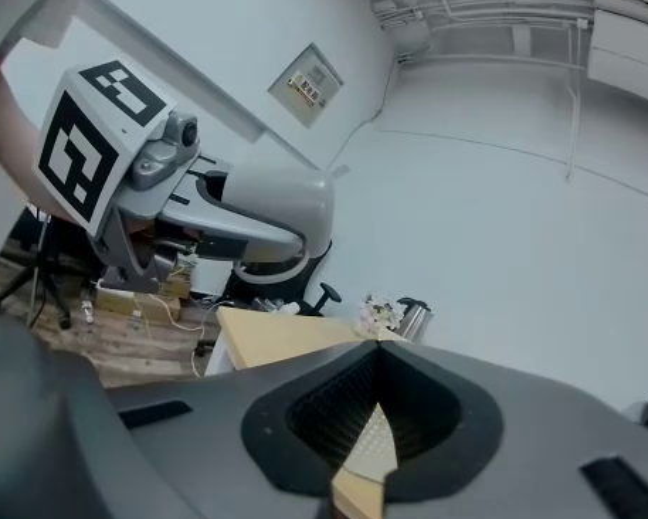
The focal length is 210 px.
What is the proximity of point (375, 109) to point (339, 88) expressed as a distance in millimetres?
457

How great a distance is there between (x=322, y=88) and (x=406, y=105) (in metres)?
0.807

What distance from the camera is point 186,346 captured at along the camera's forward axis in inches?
50.13

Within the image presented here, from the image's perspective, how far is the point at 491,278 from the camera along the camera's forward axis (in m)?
0.952

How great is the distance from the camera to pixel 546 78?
29.63 inches

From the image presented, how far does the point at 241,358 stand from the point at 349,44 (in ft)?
7.583

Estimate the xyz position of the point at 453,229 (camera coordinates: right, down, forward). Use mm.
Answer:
(791, -183, 1156)

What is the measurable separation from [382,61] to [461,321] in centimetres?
243.5

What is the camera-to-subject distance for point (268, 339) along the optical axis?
54.0 centimetres

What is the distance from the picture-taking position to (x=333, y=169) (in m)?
1.888

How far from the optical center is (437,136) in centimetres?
135.2

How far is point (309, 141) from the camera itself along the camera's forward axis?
170.0 centimetres

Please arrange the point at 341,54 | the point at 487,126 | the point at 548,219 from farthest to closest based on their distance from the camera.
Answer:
the point at 341,54 > the point at 487,126 > the point at 548,219

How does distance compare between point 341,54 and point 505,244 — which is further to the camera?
point 341,54

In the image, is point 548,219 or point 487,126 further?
point 487,126

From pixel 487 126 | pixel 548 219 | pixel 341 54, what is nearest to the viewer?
pixel 548 219

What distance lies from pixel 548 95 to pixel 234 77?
2.299 metres

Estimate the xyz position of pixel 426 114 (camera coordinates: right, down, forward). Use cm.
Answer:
(83.5, -126.9, 146.7)

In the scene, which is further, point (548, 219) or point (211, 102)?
point (211, 102)

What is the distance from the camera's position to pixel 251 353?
18.17 inches

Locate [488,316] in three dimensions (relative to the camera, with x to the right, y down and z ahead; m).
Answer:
(0.863, 0.334, 0.924)

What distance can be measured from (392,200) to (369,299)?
0.955 m

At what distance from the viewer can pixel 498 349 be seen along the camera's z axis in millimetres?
852
